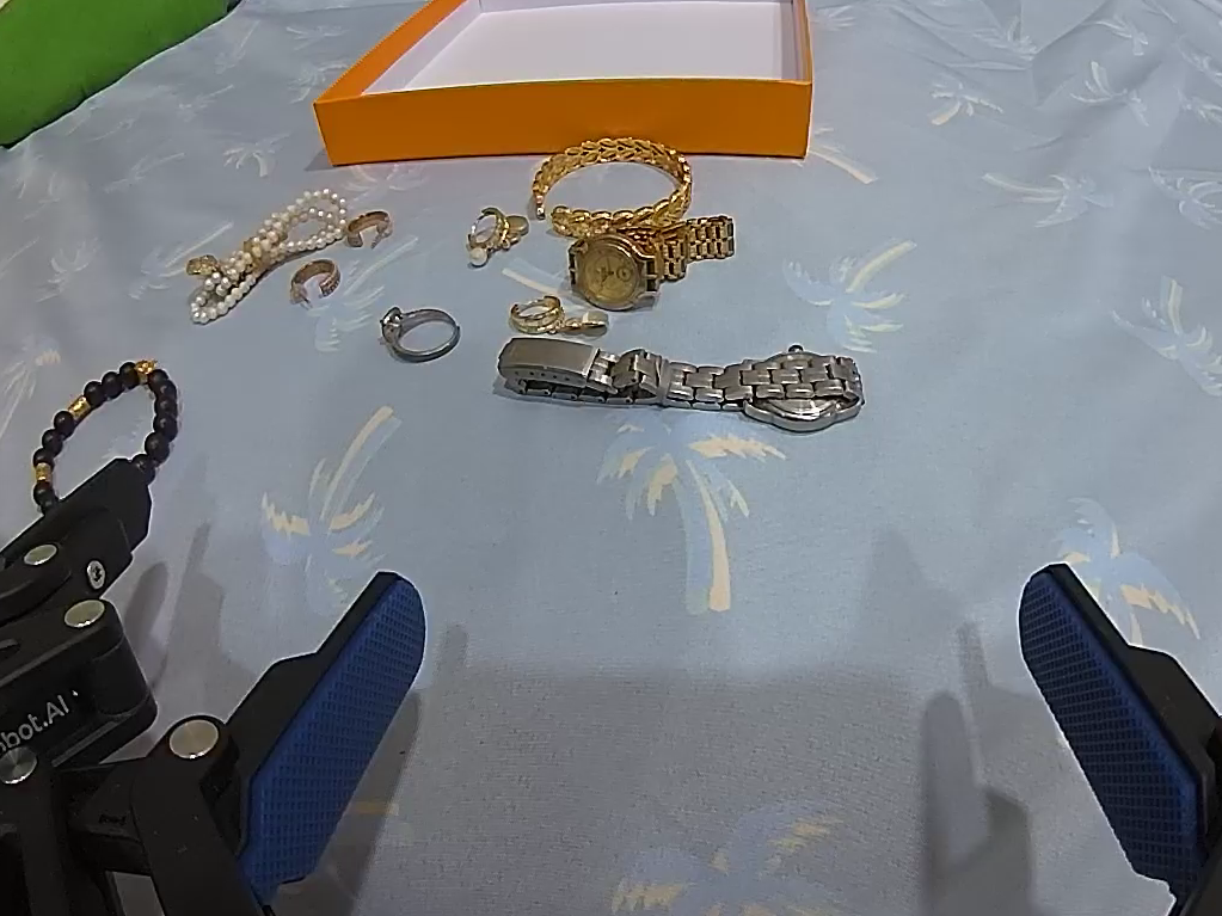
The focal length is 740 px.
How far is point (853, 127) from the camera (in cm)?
29.6
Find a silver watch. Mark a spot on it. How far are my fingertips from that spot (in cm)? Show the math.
Where the fingertips would meet: pixel (730, 580), depth ≈ 12.9 cm
Silver watch: pixel (802, 388), depth ≈ 18.2 cm
Ahead = object depth - fingertip depth = 18.2 - 12.9 = 5.3 cm
Right of the fingertips ≈ 1.8 cm
Down from the fingertips ≈ -3.4 cm
Total distance = √(ahead² + right² + down²) = √(5.3² + 1.8² + (-3.4)²) = 6.5 cm
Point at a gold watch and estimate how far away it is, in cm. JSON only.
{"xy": [615, 270], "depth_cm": 20.7}
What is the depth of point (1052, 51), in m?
0.36
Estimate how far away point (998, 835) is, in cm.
10.9
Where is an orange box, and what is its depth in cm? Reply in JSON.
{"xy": [689, 54], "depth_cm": 35.2}
